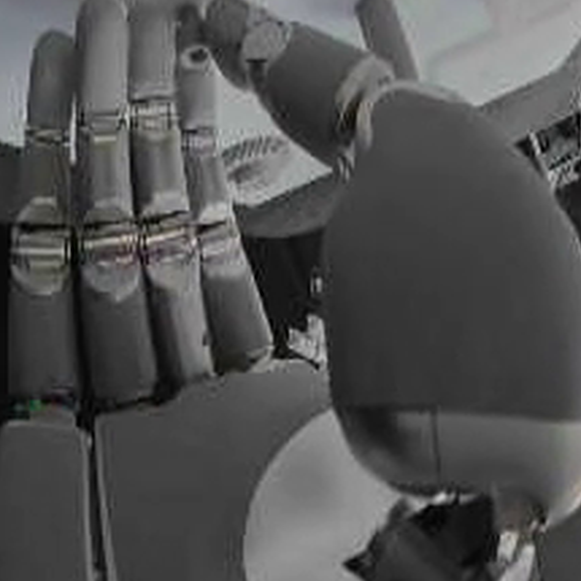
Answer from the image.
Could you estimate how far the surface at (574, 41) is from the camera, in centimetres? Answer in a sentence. The distance between the lens and the surface at (574, 41) is 24.0 centimetres.
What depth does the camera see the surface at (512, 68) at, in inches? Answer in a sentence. In this image, the depth of the surface at (512, 68) is roughly 10.1 inches.
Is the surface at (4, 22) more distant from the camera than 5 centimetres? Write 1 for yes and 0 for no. 1
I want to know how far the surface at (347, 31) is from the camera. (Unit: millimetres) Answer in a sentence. The estimated depth of the surface at (347, 31) from the camera is 147 millimetres.
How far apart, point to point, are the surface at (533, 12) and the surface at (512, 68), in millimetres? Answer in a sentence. From the surface at (533, 12) to the surface at (512, 68) it is 98 millimetres.
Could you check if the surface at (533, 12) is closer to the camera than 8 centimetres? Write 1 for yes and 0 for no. 0
